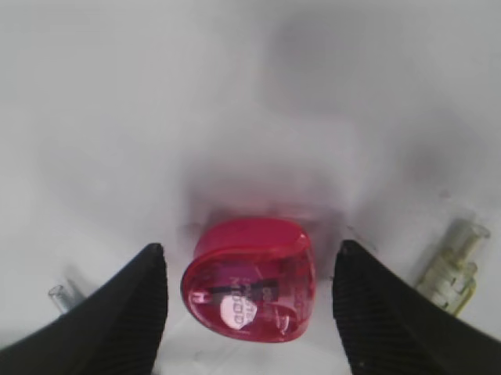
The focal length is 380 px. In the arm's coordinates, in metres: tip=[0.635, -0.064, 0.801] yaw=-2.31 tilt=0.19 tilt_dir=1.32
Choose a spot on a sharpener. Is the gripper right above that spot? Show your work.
Sharpener: pixel (250, 282)
Going straight down, the gripper lands at: (248, 253)
Offset right in the image ≈ 0.003 m
Offset up in the image ≈ -0.002 m
Image right, in the arm's axes = (cos(yaw), sin(yaw)) = (cos(-2.31), sin(-2.31)) = (-0.674, -0.739)
Image up, in the arm's axes = (-sin(yaw), cos(yaw)) = (0.739, -0.674)
Move = offset right * image right + offset up * image up = 0.003 * (-0.674, -0.739) + (-0.002) * (0.739, -0.674) = (-0.004, -0.001) m
Goal = tip + move = (0.635, -0.064) + (-0.004, -0.001) = (0.631, -0.065) m
Length of the move = sqrt((-0.004)^2 + (-0.001)^2) = 0.004 m
Lined up (within 0.02 m)? 0.004 < 0.02, so yes
